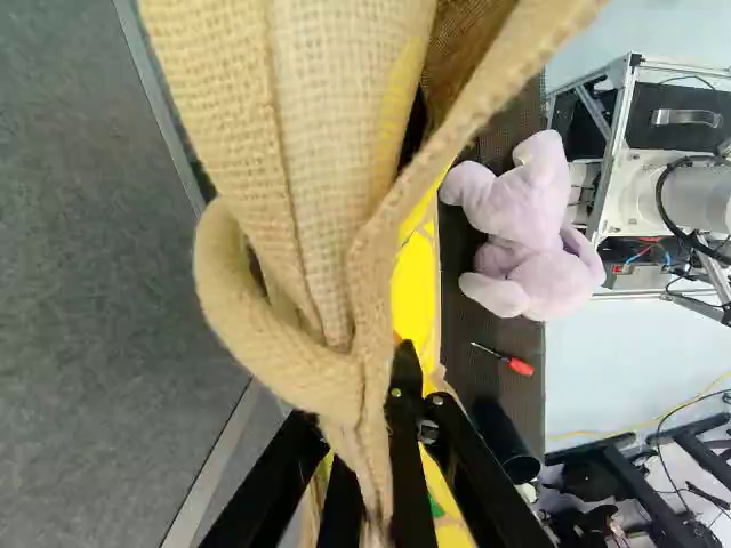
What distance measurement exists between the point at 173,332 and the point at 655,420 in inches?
100.43

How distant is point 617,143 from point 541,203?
38.4 centimetres

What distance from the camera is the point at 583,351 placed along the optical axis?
4.782 ft

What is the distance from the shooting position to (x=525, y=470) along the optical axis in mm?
564

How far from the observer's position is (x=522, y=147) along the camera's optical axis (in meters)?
0.456

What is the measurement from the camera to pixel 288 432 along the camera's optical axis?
0.362ft

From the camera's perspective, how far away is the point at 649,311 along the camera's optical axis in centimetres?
138.6

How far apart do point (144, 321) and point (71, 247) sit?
0.366 ft

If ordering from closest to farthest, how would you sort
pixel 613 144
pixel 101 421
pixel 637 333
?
1. pixel 101 421
2. pixel 613 144
3. pixel 637 333

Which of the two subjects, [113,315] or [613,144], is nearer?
[113,315]

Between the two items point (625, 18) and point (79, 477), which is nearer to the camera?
point (79, 477)

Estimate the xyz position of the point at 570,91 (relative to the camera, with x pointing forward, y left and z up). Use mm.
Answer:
(702, -511, 502)

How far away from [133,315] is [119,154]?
0.213 meters

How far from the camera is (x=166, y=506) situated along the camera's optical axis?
31.2 centimetres

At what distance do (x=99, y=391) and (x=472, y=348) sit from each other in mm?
635

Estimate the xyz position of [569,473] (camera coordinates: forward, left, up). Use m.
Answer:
(1.717, -1.245, -1.216)

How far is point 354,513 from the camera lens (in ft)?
0.273

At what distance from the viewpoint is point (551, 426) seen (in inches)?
64.59

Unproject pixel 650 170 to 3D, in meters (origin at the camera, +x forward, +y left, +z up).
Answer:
(0.580, -0.601, 0.247)

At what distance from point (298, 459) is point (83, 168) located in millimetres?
410

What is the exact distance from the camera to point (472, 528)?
3.74 inches

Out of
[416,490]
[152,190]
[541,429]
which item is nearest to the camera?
[416,490]

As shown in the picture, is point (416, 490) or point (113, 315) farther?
point (113, 315)
